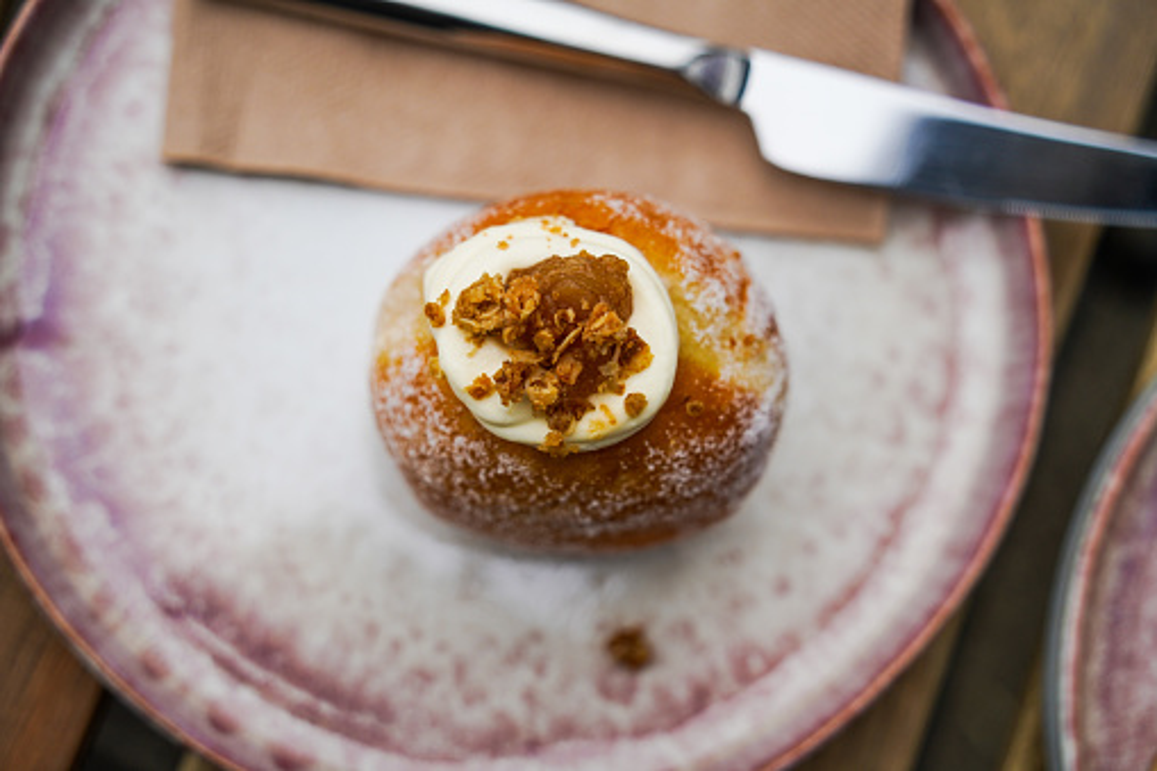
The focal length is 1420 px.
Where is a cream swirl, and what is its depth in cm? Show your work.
Pixel: (494, 353)
Edge pixels: (437, 260), (667, 396)
Span in pixels = sqrt((667 - 437)^2 + (396 - 260)^2) = 267 px
Real span ≈ 5.0 cm
Depth = focal length * real span / span in pixels = 1420 * 5.0 / 267 = 26.6 cm
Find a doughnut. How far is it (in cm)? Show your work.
Pixel: (580, 374)
Edge pixels: (376, 365), (785, 383)
Span in pixels = sqrt((785 - 376)^2 + (383 - 365)^2) = 409 px
Real span ≈ 8.0 cm
Depth = focal length * real span / span in pixels = 1420 * 8.0 / 409 = 27.8 cm
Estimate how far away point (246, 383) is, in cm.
33.3
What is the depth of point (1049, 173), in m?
0.334
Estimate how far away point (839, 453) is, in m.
0.344
